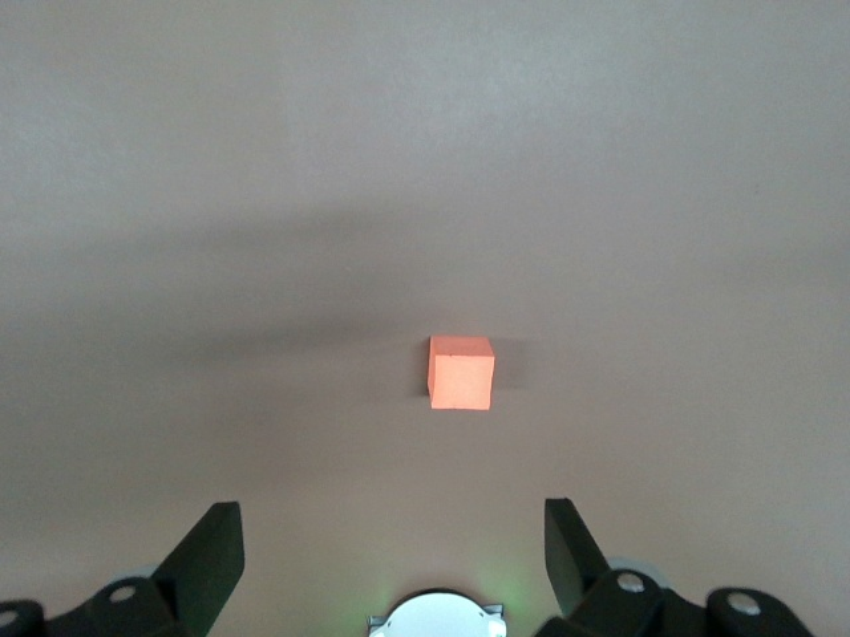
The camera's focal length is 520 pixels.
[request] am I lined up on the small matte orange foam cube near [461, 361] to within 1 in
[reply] No.
